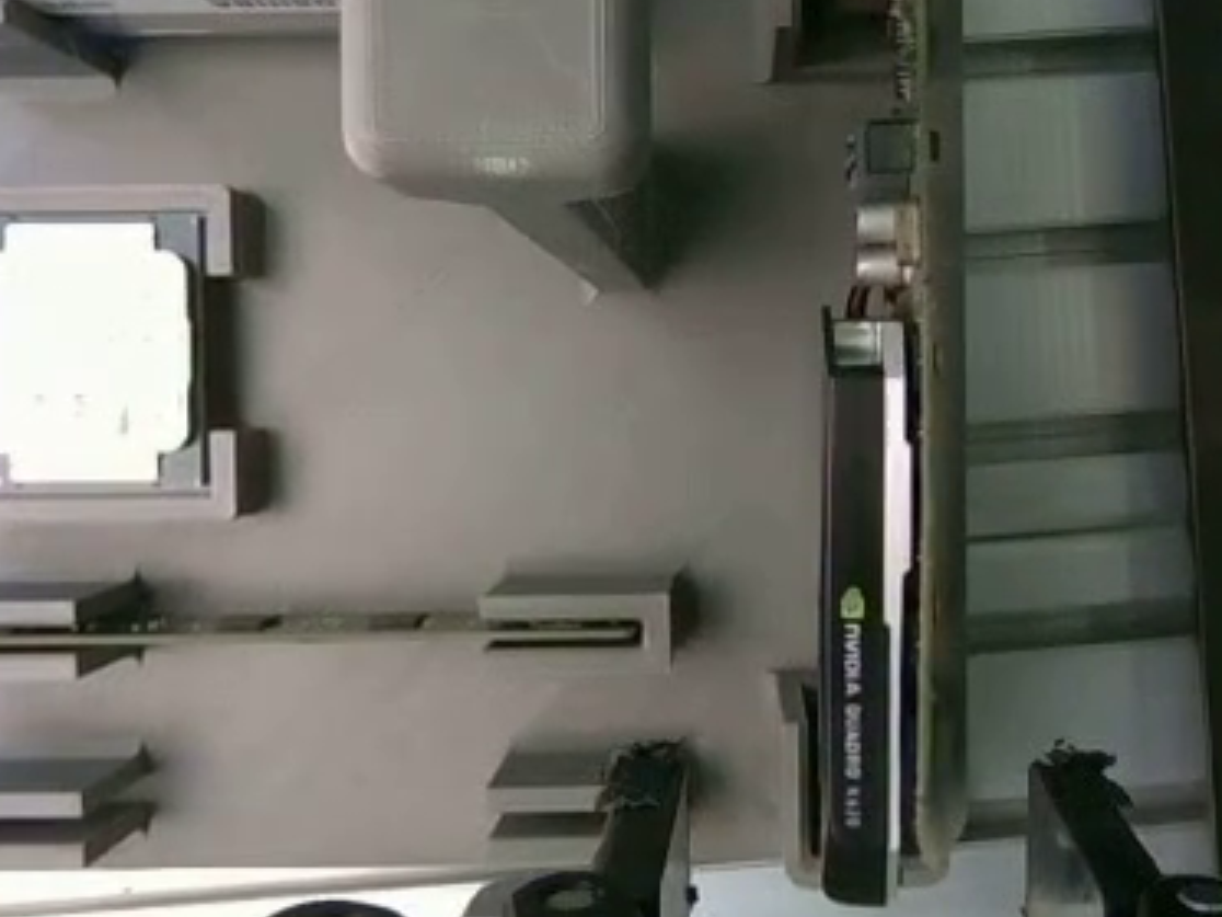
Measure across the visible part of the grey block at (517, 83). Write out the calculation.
Real size: about 2.9 cm
Opposite edges: (343, 83), (648, 83)
Size in pixels = 648 - 343 = 305 px
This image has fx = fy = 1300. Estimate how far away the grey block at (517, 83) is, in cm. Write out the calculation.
Depth = focal length * real size / size in pixels = 1300 * 2.9 / 305 = 12.4 cm
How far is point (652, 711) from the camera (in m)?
0.264
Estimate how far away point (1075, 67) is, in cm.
26.9
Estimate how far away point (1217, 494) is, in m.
0.256
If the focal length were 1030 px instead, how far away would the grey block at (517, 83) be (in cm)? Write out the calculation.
Depth = focal length * real size / size in pixels = 1030 * 2.9 / 305 = 9.8 cm
